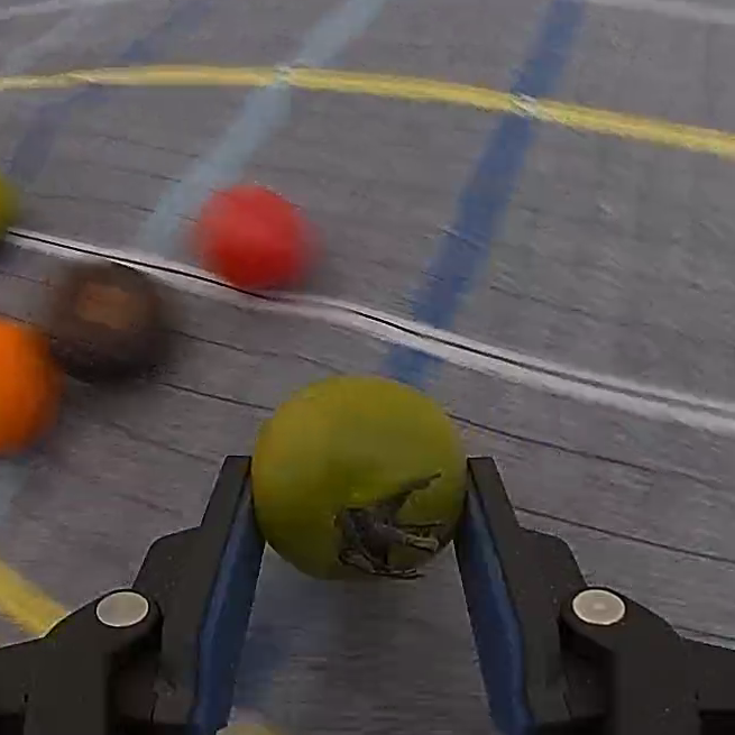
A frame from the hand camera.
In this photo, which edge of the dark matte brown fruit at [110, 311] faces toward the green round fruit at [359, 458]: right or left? Right.
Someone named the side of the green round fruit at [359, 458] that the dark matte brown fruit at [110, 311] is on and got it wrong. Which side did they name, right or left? Right.
